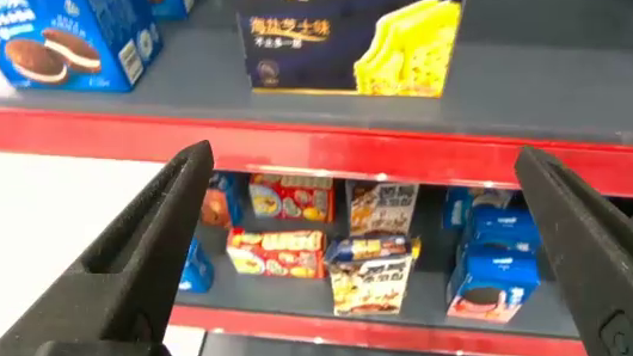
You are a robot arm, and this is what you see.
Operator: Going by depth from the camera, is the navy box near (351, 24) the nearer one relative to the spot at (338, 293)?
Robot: Yes.
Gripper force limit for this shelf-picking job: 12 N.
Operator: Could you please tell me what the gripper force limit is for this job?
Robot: The gripper force limit for this job is 12 N.
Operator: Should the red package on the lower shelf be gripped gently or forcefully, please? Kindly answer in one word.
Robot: Gently
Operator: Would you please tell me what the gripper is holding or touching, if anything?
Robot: The gripper isn't holding anything; its jaws are open and empty.
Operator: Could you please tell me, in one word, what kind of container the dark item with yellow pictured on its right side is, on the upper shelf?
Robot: Box
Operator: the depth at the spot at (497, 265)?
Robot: 52.6 cm.
